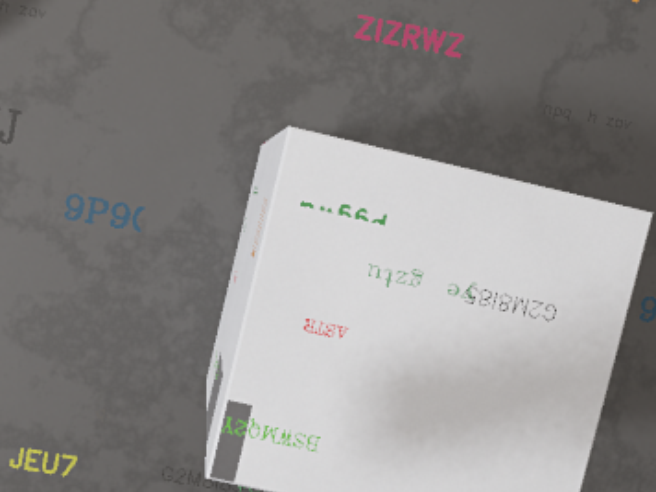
3D dist the box near (419,338) to point (513,415) (mm): 32
the box near (419,338) camera range (mm): 189
sensor-to-point (513,415) distance (mm): 195
point (236,391) vs point (150,107) closest: point (236,391)
3D distance between point (400,269) and point (0,421) (mm): 170
